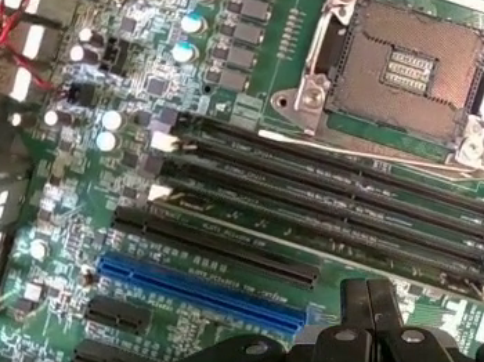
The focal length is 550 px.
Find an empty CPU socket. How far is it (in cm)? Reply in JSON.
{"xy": [407, 68], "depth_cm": 22.9}
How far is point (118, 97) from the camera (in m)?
0.234
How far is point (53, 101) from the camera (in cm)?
23.4
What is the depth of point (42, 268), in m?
0.237
